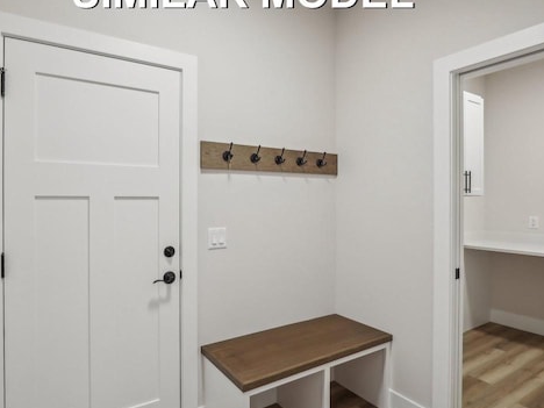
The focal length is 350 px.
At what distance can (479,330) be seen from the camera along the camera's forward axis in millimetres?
3665

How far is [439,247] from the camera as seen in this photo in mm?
1953

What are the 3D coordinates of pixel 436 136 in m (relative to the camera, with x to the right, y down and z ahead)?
(0.87, -0.36, 1.96)

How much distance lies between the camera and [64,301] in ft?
5.08

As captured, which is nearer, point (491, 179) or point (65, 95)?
point (65, 95)

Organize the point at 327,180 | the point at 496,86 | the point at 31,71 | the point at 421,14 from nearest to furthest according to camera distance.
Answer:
the point at 31,71
the point at 421,14
the point at 327,180
the point at 496,86

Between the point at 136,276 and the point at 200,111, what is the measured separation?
37.4 inches

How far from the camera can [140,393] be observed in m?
1.74

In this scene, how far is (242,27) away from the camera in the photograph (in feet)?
6.96

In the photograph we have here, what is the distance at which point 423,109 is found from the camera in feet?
6.72

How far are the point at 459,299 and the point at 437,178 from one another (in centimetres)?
65

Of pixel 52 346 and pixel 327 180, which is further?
pixel 327 180

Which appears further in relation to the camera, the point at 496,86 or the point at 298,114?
the point at 496,86

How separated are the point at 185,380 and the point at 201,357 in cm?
14

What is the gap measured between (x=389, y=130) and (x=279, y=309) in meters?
1.31

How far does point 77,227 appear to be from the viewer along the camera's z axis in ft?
5.18

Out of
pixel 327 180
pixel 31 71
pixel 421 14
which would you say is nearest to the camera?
pixel 31 71

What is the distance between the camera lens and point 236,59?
2.10m

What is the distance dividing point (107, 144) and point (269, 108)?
1016 millimetres

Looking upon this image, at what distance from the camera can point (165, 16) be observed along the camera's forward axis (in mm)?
1844

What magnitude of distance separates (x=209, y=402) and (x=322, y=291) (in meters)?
1.04

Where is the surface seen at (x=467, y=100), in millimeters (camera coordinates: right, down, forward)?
(1712, -910, 3288)

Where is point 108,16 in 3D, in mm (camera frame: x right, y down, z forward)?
(-795, -907, 1672)
